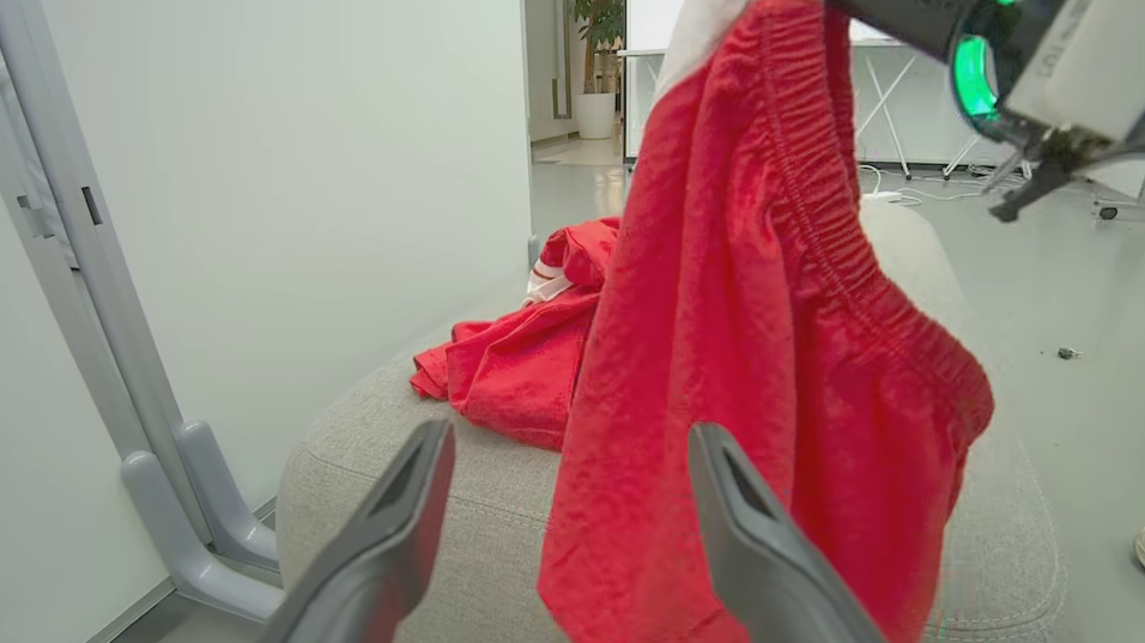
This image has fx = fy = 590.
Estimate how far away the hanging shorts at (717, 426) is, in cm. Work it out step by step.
Real size ≈ 12.8 cm
Edges: (576, 387), (958, 493)
Apparent size = √((958 − 576)² + (493 − 387)²) = 396 px
Distance = focal length × real size ÷ apparent size = 590 × 12.8 ÷ 396 = 19.1 cm
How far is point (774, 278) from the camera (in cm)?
17.6
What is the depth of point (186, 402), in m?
0.655
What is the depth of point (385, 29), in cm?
84.6
